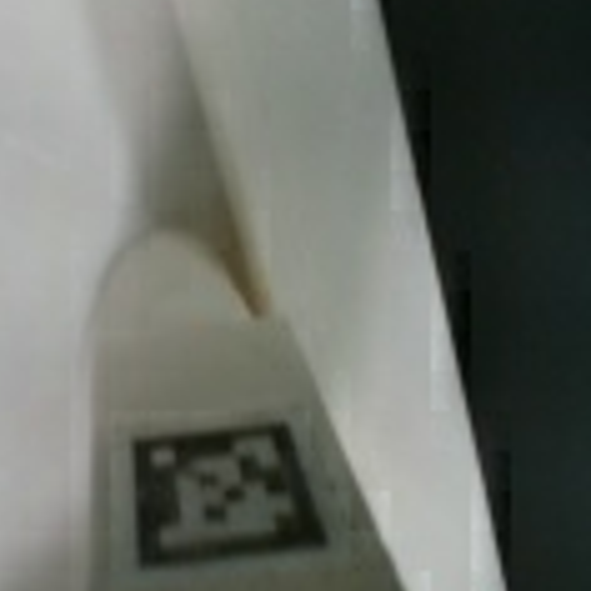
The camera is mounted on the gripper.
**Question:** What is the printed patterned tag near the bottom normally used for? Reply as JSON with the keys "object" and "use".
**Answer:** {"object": "printed patterned tag", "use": "letting a camera identify and track the position of the part it is on"}

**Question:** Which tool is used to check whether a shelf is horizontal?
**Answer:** A spirit level

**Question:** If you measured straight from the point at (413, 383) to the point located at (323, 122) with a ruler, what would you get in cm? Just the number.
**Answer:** 3.1

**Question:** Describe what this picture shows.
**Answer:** A blurry close-up shows a pale, rounded finger-like part with a square black-and-white tag, beside a slanted whitish strip, with a pale surface on the left and a dark area on the right.

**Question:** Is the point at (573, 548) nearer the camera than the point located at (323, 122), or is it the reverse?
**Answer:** point located at (323, 122)

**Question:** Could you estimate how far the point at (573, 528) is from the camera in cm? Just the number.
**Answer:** 19.1

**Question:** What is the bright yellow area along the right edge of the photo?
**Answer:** It's not yellow; it's nearly black.

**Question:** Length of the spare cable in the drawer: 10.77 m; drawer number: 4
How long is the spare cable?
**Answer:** 10.77 m

